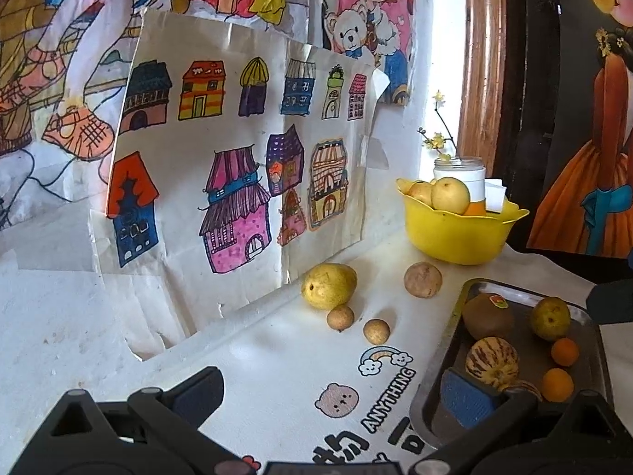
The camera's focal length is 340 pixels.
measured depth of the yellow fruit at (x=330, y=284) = 369 mm
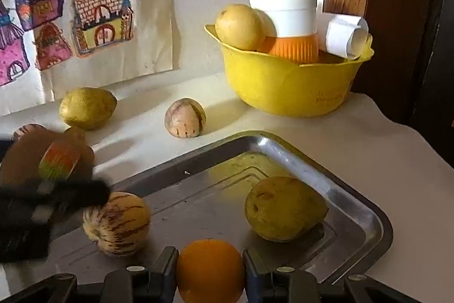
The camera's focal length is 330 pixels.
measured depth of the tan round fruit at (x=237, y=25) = 328 mm
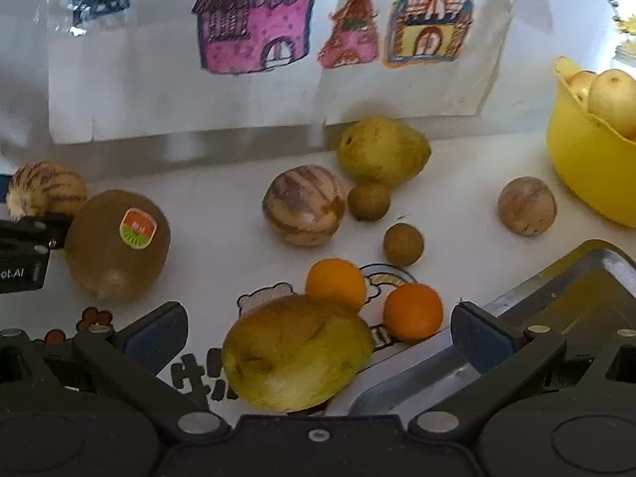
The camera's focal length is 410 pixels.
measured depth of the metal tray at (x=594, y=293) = 263 mm
